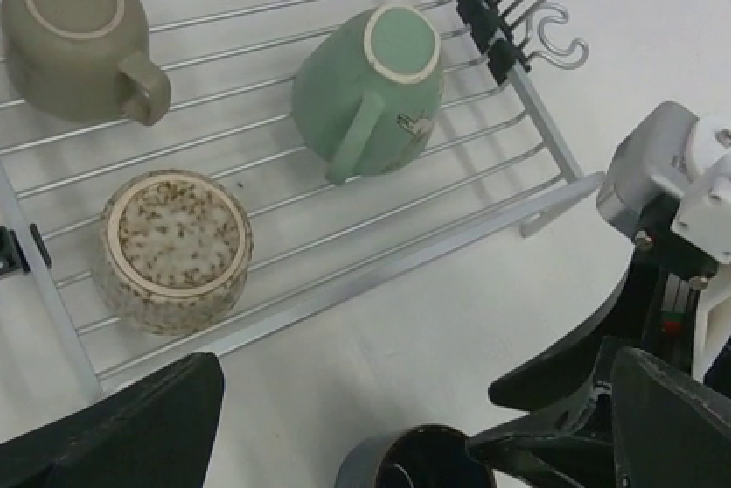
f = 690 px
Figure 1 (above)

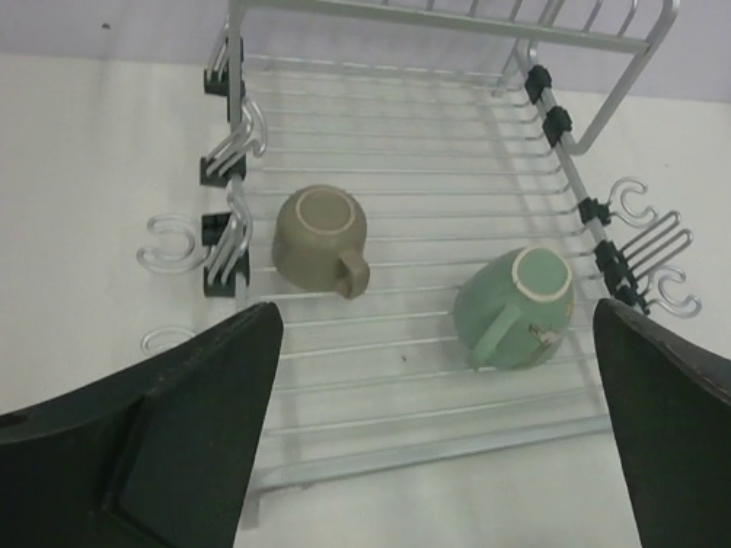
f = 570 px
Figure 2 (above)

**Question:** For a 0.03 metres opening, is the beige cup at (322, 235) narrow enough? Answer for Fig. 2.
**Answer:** No.

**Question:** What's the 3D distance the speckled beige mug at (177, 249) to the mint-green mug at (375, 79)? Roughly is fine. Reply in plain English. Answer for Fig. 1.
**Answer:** I'd say 0.13 metres.

